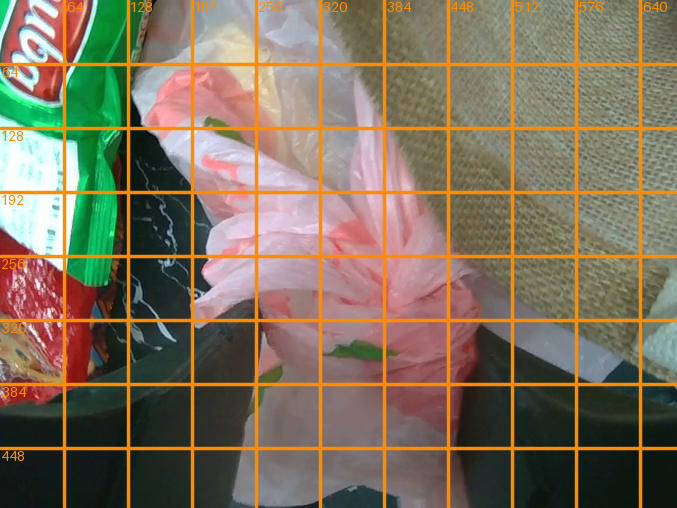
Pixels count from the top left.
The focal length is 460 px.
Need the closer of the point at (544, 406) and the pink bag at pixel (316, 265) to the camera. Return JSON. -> {"estimate": "point at (544, 406)"}
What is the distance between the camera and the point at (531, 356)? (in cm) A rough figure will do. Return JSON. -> {"estimate_cm": 9}
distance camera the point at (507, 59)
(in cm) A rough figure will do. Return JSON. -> {"estimate_cm": 14}
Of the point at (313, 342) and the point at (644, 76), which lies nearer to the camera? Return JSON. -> {"estimate": "point at (313, 342)"}
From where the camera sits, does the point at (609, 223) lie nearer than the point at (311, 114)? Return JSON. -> {"estimate": true}
